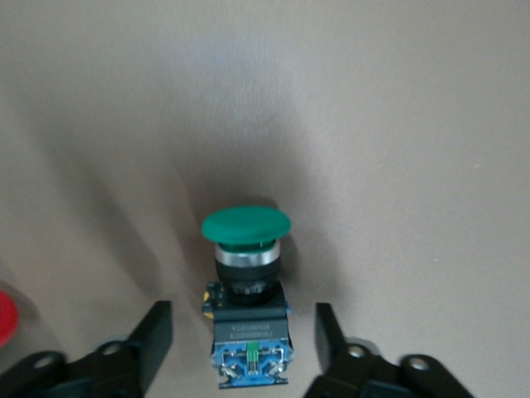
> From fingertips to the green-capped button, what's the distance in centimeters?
5.7
